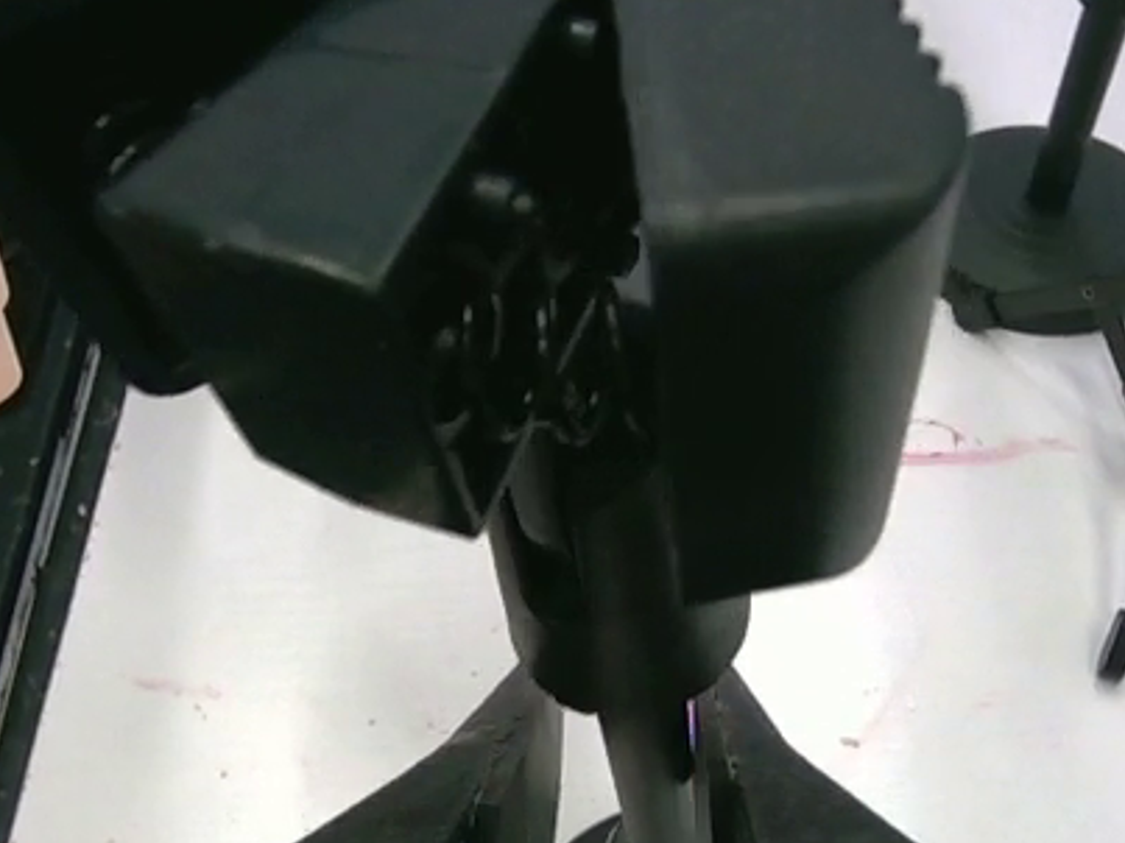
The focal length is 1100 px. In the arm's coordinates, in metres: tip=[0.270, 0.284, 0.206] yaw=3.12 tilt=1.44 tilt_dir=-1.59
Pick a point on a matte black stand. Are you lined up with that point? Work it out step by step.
Matte black stand: at (1056, 205)
Spot straight below the gripper: (624, 684)
Error right in the picture: about 0.163 m
Error up in the picture: about 0.282 m
Picture right, in the arm's axes = (cos(yaw), sin(yaw)) = (cos(3.12), sin(3.12)) = (-1.000, 0.022)
Picture up, in the arm's axes = (-sin(yaw), cos(yaw)) = (-0.022, -1.000)
Move = error right * picture right + error up * picture up = 0.163 * (-1.000, 0.022) + 0.282 * (-0.022, -1.000) = (-0.169, -0.278) m
New position = tip + move = (0.270, 0.284) + (-0.169, -0.278) = (0.101, 0.006) m
Length of the move = sqrt((-0.169)^2 + (-0.278)^2) = 0.325 m
Lined up (within 0.02 m)? 0.325 >= 0.02, so no
